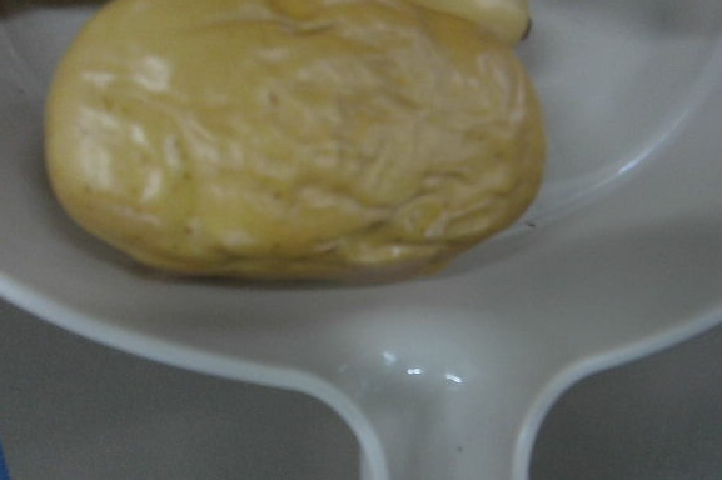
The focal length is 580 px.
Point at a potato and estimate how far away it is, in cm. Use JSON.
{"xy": [300, 143], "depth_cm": 9.9}
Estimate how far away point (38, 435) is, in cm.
17.1
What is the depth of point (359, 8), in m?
0.11
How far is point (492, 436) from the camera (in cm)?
10.6
